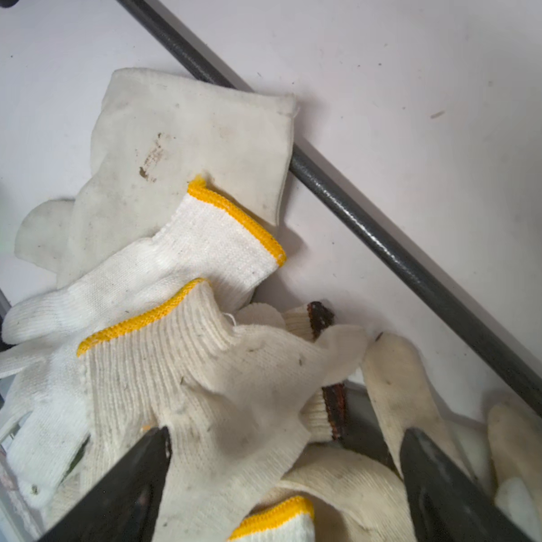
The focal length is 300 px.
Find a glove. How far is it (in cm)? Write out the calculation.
Position in the image: (197, 375)
Endpoints: (99, 331), (295, 459)
Apparent size = sqrt((295 - 99)**2 + (459 - 331)**2) = 234 px
True size ~ 11.5 cm
Distance from the camera = focal length * true size / apparent size = 300 * 11.5 / 234 = 14.7 cm
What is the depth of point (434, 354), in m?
0.169
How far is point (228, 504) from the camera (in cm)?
13.1
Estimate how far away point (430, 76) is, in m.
0.179
